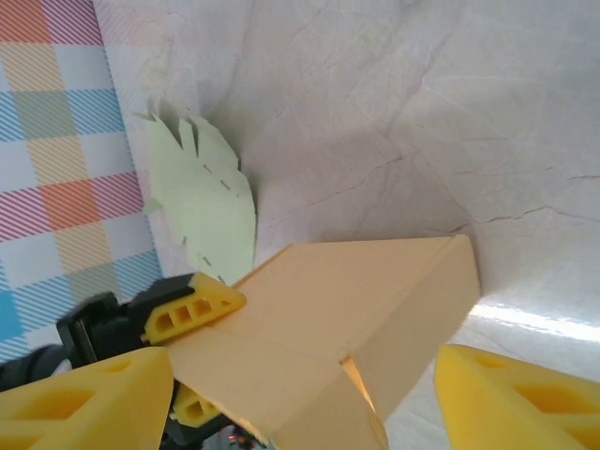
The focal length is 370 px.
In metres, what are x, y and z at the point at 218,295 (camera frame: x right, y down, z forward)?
(-0.047, 0.042, 0.225)

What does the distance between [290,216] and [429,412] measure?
0.618ft

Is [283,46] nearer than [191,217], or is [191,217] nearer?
[283,46]

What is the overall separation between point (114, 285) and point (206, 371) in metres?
0.689

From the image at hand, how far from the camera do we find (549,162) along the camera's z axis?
0.162 m

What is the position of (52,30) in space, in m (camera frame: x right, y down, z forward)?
(-0.466, -0.376, 0.701)

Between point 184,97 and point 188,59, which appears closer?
point 188,59

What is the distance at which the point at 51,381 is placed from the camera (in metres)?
0.073

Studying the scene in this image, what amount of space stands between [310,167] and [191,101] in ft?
0.737

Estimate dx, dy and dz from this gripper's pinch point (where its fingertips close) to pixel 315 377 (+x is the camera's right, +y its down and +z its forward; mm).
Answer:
(6, 20, 42)

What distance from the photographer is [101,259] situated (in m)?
0.751

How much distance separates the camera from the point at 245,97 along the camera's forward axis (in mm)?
346

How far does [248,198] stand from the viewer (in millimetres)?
382

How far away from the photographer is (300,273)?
241 millimetres

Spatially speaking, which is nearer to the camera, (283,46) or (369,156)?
(369,156)

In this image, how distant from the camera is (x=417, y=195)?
22.1cm

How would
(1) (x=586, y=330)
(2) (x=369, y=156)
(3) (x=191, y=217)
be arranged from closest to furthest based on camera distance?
(1) (x=586, y=330), (2) (x=369, y=156), (3) (x=191, y=217)

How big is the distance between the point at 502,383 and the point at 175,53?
48.1cm

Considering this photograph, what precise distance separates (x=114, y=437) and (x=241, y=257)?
0.367 meters

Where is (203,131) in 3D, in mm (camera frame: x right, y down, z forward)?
(-108, -111, 432)

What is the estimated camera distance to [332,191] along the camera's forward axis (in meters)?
0.281

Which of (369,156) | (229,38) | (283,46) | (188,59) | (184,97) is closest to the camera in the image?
(369,156)

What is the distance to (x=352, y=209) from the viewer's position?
269 mm

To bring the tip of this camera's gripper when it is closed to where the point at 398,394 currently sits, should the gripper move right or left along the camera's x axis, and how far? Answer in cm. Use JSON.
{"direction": "right", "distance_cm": 4.2}

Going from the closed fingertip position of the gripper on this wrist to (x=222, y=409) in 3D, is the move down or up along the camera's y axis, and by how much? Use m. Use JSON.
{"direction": "down", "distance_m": 0.034}

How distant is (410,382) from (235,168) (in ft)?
0.941

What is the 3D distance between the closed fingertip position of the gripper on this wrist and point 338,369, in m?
0.048
